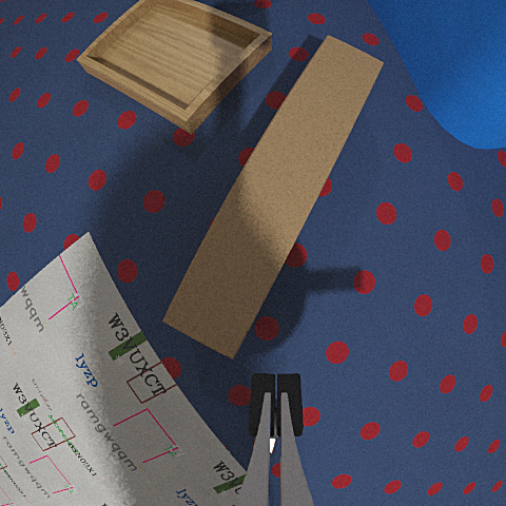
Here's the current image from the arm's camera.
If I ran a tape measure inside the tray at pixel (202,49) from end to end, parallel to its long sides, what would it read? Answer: approx. 10.1 cm
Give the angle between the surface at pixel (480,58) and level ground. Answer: approx. 90 deg
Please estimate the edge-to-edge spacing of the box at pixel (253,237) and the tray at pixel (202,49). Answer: approx. 3.8 cm
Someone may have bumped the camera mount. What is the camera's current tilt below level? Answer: approx. 87 deg
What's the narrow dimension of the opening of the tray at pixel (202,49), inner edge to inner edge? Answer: approx. 7.4 cm
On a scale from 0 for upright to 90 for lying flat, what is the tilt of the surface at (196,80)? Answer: approx. 90 deg
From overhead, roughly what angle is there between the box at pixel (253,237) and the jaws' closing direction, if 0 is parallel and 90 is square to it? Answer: approx. 63 deg
